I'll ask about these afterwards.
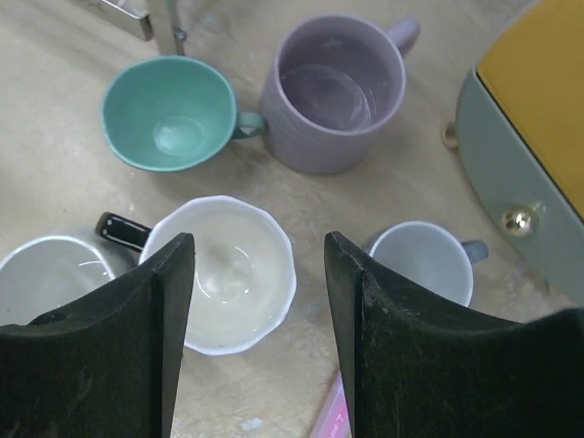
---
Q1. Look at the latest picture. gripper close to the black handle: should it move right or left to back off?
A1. right

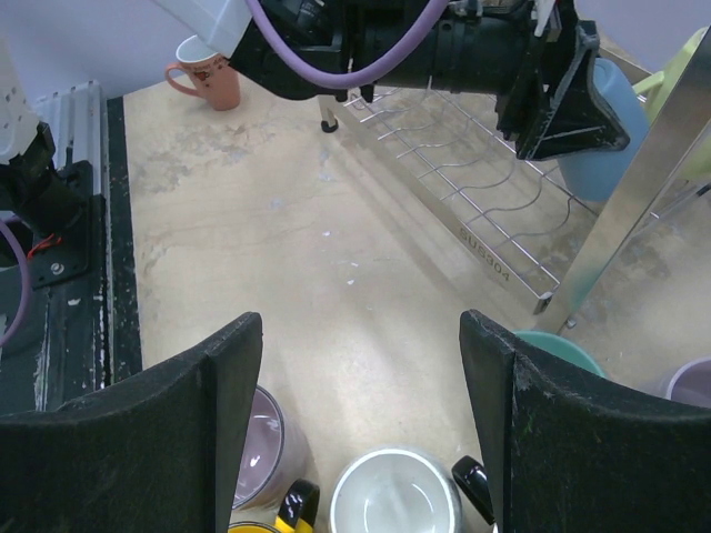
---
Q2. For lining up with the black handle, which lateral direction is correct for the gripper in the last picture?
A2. right

